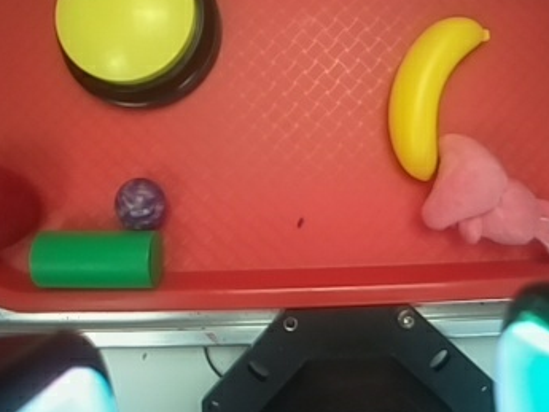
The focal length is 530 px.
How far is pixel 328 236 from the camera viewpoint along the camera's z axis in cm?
28.2

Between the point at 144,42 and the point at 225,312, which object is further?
the point at 225,312

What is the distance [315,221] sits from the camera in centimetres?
28.2

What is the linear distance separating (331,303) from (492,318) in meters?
0.09

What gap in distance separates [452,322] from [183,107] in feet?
0.61

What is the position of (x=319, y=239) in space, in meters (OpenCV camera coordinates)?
(0.024, 0.018, 0.282)

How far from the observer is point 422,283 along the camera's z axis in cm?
26.7

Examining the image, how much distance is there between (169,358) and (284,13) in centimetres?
19.6

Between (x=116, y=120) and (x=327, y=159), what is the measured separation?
11.6 centimetres

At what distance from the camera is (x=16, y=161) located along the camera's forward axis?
290 millimetres

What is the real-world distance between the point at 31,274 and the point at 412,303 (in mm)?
193

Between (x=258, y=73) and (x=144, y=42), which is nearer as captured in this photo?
(x=144, y=42)

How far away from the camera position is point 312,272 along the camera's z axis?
280 millimetres

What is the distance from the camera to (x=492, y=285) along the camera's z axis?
0.875 feet

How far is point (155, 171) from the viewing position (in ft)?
0.94

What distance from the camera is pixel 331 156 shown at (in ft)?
0.92

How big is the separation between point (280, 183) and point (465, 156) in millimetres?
97

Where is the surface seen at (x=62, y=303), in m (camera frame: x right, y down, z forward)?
(-0.109, 0.050, 0.277)

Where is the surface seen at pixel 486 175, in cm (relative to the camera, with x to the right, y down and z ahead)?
(10.7, -1.5, 25.8)

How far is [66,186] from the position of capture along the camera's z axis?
11.36 inches
